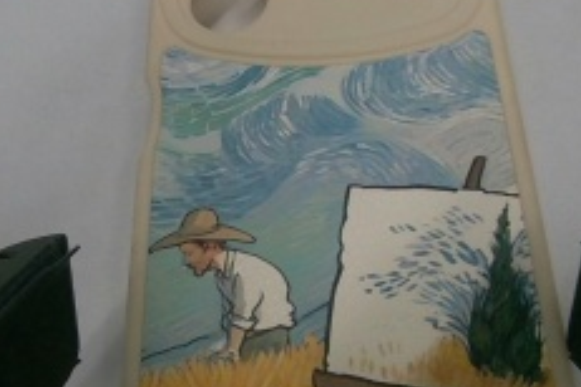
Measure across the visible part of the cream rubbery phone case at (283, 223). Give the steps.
Physical span ≈ 7.9 cm
Endpoints: (137, 223), (539, 223)
Apparent span = 539 - 137 = 402 px
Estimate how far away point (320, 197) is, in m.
0.11
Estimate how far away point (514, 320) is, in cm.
9.7
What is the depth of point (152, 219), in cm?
11.0
